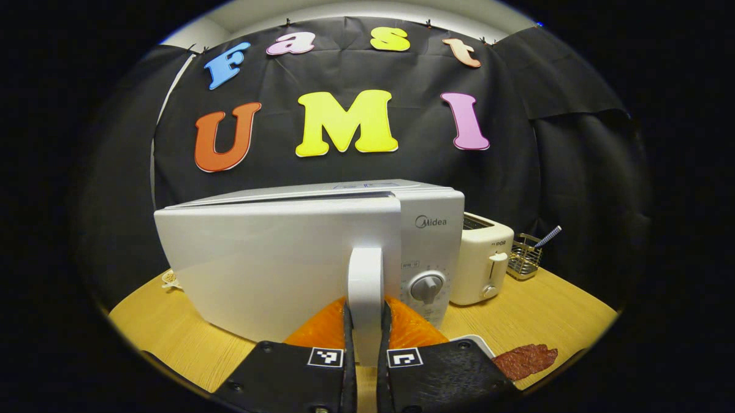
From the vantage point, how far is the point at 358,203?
0.120 meters

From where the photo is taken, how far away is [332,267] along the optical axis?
12.4cm

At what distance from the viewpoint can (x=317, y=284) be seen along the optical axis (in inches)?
4.99

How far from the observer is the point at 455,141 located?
63.8cm

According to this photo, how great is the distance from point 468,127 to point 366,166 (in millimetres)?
439

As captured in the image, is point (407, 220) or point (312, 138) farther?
point (312, 138)

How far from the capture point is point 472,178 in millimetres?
656

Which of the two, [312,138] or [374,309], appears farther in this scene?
[312,138]

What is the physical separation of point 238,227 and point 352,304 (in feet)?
0.335

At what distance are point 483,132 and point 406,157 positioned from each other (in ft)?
1.179

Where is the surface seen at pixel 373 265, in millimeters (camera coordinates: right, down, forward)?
(3, 39, 108)

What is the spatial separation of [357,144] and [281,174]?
0.281 m

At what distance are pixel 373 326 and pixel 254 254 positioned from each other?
0.336 ft

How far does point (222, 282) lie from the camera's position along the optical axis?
0.441 feet

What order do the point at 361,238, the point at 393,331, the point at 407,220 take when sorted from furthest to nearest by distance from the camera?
the point at 407,220 → the point at 361,238 → the point at 393,331

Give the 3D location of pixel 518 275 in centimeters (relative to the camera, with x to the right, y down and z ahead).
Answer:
(36.0, 18.1, 33.3)

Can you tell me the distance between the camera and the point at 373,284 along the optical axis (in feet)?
0.330

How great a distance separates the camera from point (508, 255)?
27.0 cm

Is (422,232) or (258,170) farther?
(258,170)

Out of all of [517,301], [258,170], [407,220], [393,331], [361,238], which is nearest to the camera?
[393,331]

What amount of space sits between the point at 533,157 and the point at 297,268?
1005 millimetres

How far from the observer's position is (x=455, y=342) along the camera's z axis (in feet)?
0.196

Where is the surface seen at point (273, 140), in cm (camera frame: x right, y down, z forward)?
(-32.6, -26.6, 59.2)
